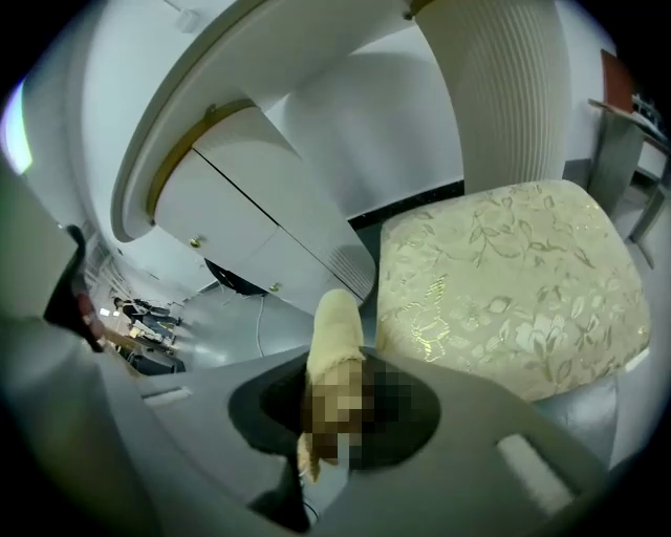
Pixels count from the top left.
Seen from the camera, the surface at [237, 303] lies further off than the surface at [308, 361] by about 1147 mm.
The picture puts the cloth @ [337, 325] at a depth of 105 mm.
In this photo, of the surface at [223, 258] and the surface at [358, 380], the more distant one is the surface at [223, 258].
